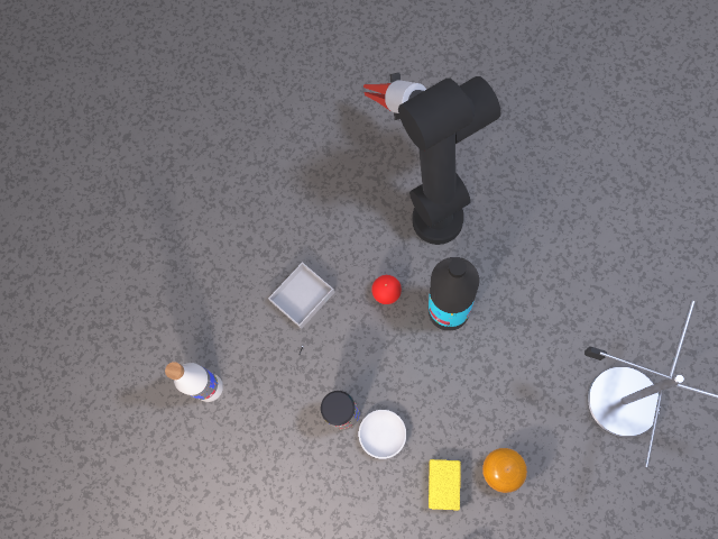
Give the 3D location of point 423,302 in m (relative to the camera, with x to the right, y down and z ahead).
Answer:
(0.138, 0.071, 1.497)

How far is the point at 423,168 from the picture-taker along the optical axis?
1.285 meters

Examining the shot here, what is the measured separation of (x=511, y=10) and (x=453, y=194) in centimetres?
60.6

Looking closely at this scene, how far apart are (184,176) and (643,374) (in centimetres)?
109.1

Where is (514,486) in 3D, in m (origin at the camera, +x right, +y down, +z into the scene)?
(0.292, 0.408, 1.314)

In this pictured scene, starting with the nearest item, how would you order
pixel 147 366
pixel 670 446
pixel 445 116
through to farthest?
1. pixel 445 116
2. pixel 670 446
3. pixel 147 366

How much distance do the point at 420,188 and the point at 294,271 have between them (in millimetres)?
330

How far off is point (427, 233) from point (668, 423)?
0.615 m

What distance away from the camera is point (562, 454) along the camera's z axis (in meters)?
1.385

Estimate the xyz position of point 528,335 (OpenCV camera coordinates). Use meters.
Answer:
(0.355, 0.137, 1.460)

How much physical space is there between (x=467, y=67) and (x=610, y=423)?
865 millimetres

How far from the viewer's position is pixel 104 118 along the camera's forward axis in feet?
5.548

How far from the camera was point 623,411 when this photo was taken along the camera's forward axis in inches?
54.61

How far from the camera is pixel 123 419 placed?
1.470m

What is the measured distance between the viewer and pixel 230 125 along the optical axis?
1.660 m

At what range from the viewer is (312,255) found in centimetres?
154.8

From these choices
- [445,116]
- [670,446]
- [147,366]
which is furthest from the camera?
[147,366]

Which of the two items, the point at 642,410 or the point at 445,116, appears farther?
the point at 642,410

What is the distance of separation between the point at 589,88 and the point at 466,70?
0.943 feet

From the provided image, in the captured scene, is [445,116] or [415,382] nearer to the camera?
[445,116]

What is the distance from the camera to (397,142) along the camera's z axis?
5.296 ft

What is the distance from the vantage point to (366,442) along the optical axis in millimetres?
1409

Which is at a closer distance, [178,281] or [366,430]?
[366,430]
